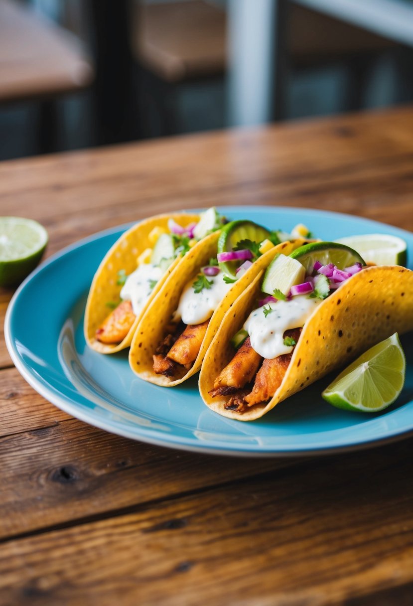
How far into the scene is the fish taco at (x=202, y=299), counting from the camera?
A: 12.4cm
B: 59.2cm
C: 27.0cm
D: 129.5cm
B
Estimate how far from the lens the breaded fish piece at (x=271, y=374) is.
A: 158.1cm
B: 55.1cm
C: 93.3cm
B
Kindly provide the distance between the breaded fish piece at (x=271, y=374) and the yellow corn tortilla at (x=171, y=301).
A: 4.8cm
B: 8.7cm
B
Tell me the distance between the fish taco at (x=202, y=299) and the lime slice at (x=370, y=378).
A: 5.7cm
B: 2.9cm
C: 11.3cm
C
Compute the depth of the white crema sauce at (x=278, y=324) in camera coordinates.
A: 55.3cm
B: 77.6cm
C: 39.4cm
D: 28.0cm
A
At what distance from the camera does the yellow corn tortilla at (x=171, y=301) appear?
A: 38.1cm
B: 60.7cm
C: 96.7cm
B
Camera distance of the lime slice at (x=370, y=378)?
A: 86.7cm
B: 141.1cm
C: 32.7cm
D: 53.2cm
D
